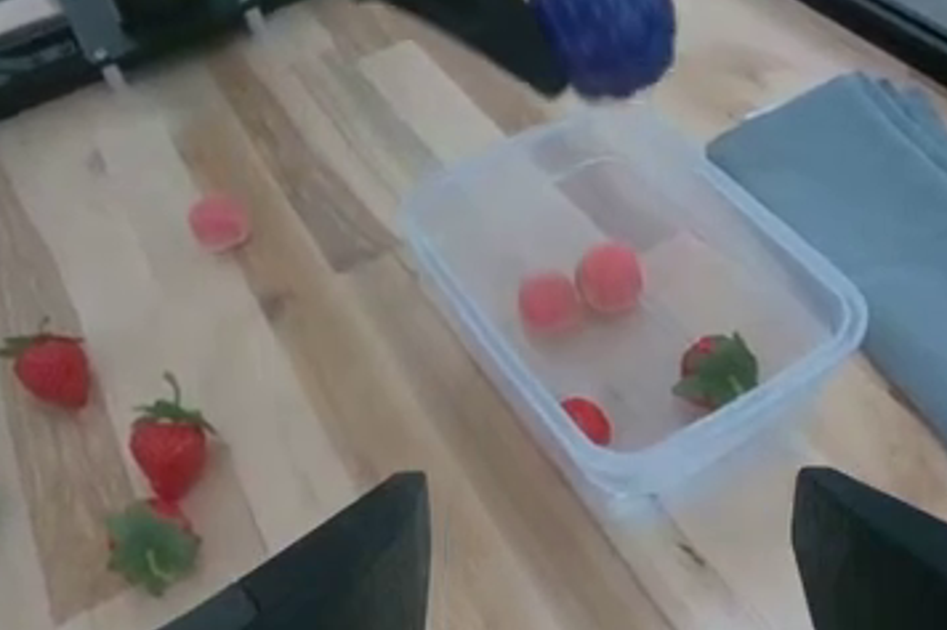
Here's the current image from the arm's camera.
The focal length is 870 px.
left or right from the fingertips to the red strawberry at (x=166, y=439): left
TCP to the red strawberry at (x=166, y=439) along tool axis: 24.2 centimeters
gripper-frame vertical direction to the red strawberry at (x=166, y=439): down
